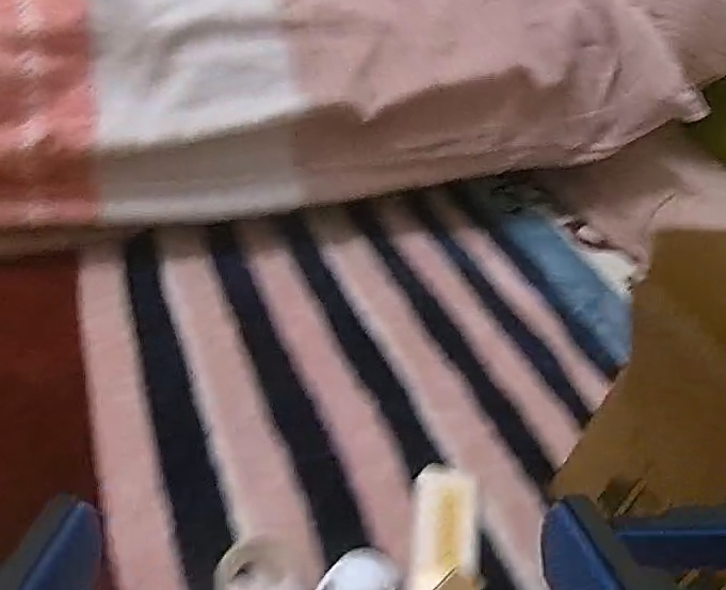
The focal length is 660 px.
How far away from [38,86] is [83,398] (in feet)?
0.792

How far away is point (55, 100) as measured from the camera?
1.434 ft

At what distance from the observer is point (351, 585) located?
296mm

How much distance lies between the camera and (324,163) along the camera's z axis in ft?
1.767

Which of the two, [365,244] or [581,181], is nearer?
[365,244]

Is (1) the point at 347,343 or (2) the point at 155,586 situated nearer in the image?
(2) the point at 155,586

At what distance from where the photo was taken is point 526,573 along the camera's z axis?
33.0cm

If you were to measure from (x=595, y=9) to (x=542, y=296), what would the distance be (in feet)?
1.039

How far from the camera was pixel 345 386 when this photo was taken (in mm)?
424

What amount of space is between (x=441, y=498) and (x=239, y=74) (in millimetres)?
352

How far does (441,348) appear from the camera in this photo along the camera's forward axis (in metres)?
0.480

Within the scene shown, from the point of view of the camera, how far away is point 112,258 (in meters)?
0.482

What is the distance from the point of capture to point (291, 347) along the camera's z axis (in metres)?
0.445

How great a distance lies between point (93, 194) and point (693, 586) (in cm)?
46.4

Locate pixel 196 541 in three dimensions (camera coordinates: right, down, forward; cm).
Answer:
(-8.2, 12.3, 30.4)

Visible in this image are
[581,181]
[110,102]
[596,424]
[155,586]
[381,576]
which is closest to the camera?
[155,586]

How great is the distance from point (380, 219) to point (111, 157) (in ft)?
0.878

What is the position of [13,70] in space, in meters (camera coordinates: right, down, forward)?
(-0.255, -0.169, 0.415)

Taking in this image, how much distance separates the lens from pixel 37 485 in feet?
0.990

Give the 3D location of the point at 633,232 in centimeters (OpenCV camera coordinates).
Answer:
(28.9, -6.8, 65.4)

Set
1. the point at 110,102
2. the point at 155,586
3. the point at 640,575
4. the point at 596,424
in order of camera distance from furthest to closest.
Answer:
the point at 110,102 → the point at 596,424 → the point at 155,586 → the point at 640,575

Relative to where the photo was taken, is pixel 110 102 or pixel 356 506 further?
pixel 110 102

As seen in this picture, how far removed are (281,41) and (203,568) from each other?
411 millimetres
